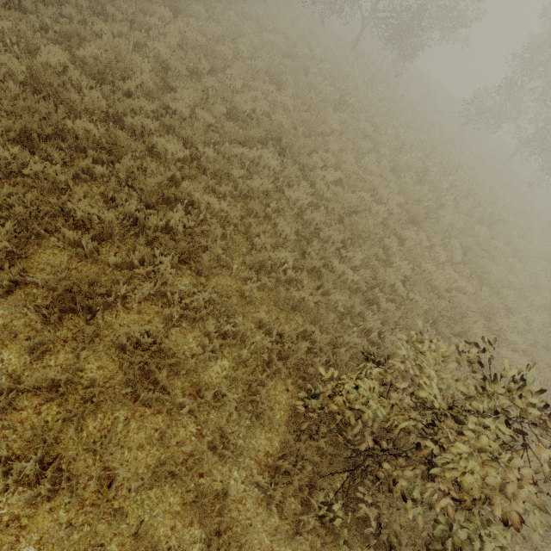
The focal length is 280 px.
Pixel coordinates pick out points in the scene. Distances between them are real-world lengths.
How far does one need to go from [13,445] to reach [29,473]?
45 cm

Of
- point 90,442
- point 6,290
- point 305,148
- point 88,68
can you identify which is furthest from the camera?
point 305,148

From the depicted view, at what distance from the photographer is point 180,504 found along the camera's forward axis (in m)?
3.15

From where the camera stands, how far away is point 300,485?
3648 millimetres

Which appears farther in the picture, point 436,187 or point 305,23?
point 305,23

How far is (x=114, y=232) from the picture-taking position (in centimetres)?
431

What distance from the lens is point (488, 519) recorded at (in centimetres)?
265

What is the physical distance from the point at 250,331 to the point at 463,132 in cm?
2456

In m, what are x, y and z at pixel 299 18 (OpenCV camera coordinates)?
(1.56, -16.92, 18.14)

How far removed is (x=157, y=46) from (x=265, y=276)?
7456 millimetres

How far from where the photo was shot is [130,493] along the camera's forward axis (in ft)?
9.93

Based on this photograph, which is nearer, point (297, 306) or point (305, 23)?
point (297, 306)

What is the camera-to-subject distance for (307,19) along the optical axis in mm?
19969

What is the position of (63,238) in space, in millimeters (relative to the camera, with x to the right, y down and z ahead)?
(-3265, -563, 4238)

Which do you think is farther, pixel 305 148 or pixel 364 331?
pixel 305 148

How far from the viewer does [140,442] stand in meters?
3.30

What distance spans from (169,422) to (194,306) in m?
1.66

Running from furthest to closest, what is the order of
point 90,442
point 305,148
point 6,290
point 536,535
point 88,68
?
point 305,148, point 88,68, point 536,535, point 6,290, point 90,442

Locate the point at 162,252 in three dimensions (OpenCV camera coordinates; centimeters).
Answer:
(-181, -36, 441)

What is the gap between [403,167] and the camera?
10.9 meters

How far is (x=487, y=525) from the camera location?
2.75 m

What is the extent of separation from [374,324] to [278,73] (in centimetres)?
1097

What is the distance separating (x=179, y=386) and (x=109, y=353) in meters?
1.02
